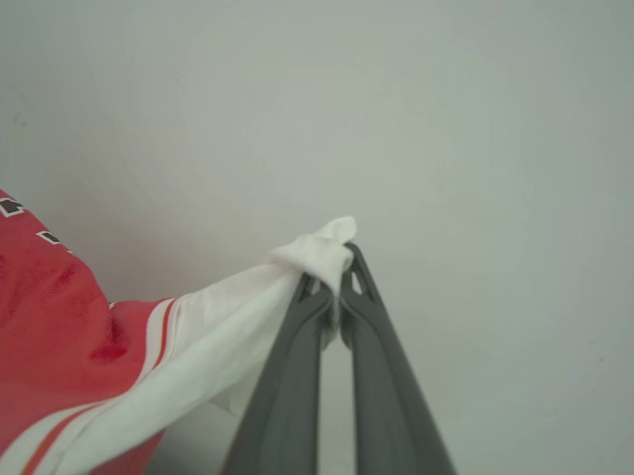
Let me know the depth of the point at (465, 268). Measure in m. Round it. 0.30 m
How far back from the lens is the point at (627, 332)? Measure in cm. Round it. 29 cm
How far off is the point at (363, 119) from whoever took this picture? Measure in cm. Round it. 28 cm
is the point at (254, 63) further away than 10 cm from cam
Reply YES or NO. YES
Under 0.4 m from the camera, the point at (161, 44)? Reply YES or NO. YES
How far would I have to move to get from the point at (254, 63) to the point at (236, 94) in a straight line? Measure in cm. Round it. 3 cm
